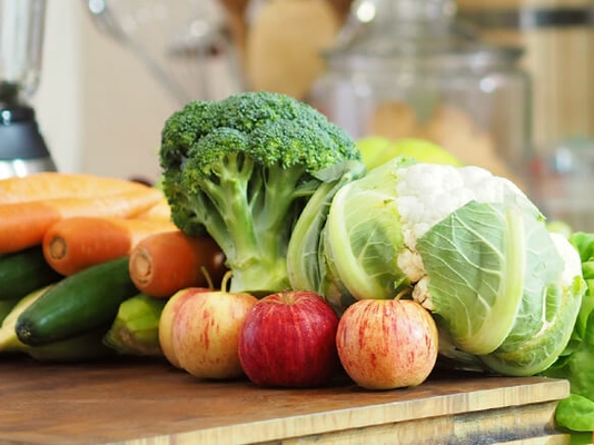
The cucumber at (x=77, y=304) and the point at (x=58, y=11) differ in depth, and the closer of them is the cucumber at (x=77, y=304).
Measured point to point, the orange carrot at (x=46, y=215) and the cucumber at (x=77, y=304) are 0.11 m apart.
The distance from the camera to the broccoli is 1.61 m.
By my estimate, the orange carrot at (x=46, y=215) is 1.73 m from the camera.
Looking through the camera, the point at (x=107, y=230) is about 1.74 m away.
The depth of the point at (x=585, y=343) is 1.57 m.
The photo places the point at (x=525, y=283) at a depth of 1.51 m.
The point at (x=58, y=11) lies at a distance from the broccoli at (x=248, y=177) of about 1.01 m.
